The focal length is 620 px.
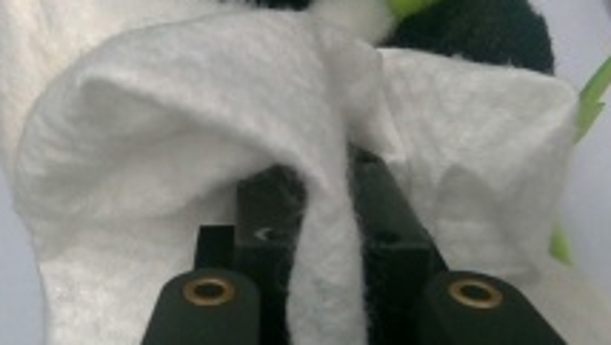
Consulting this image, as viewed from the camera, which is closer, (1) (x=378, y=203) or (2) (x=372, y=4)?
(1) (x=378, y=203)

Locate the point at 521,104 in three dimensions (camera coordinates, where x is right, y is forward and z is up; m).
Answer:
(0.030, 0.090, 0.010)

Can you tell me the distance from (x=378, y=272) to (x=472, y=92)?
0.100 ft

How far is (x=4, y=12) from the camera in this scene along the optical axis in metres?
0.11

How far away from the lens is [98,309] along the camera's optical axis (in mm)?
97

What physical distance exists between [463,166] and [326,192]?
2.6cm

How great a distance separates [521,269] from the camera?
109mm

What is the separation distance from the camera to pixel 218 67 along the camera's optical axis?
7.6 centimetres

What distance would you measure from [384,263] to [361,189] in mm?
14

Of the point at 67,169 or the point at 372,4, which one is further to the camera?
the point at 372,4

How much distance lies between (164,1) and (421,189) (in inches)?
2.02

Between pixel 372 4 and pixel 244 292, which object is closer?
pixel 244 292

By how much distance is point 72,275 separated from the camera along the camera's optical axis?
98 millimetres

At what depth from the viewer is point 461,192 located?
3.76 inches

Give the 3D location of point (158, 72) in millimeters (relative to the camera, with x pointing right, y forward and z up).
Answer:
(-18, 74, 12)

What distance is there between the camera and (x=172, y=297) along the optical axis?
0.226ft

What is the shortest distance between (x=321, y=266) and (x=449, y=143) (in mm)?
29

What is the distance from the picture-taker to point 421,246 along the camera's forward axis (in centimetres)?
7.6

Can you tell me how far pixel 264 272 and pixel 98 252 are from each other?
0.03 metres

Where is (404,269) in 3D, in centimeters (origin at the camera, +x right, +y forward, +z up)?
(1.2, 7.7, -1.2)

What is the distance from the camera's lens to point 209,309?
68 mm
